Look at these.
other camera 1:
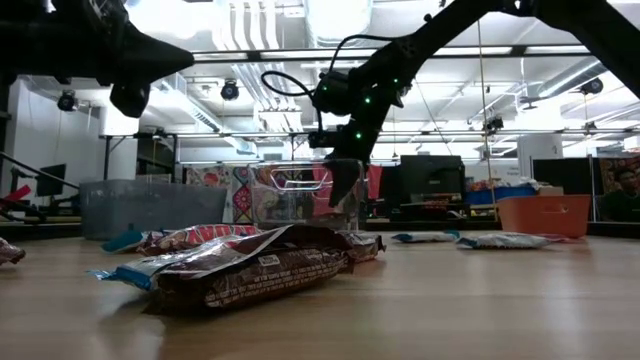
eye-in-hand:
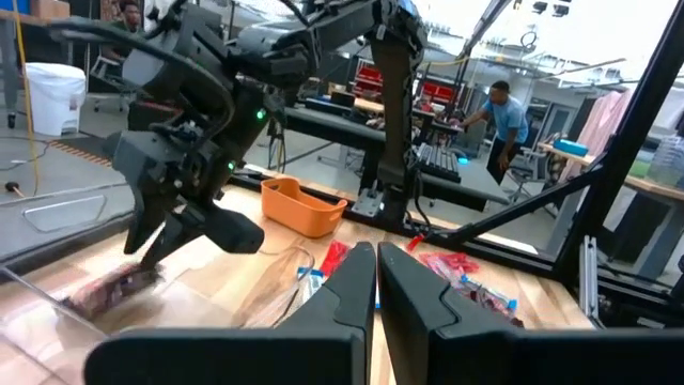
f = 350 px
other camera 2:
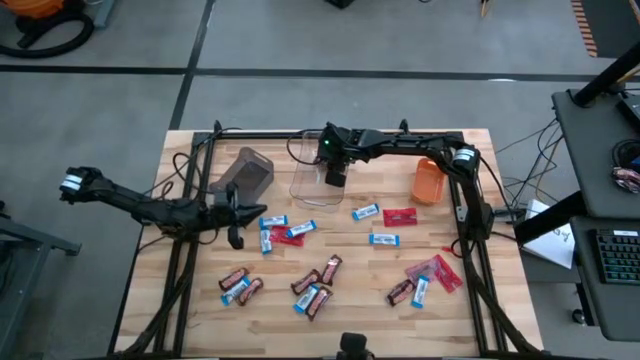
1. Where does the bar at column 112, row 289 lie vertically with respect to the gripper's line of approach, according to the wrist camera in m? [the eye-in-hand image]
down by 0.148
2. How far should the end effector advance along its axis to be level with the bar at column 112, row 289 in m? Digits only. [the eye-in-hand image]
0.192
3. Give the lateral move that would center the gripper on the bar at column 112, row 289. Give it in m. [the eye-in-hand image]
left by 0.242
